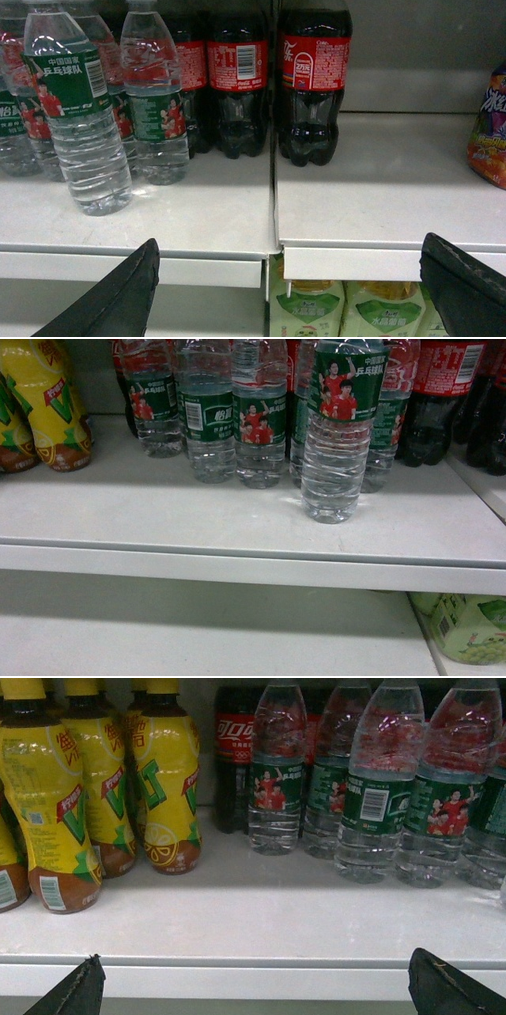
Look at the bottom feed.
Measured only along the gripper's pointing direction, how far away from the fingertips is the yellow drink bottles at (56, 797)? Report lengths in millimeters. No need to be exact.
226 millimetres.
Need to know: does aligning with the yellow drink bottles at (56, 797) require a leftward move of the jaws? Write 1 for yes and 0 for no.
1
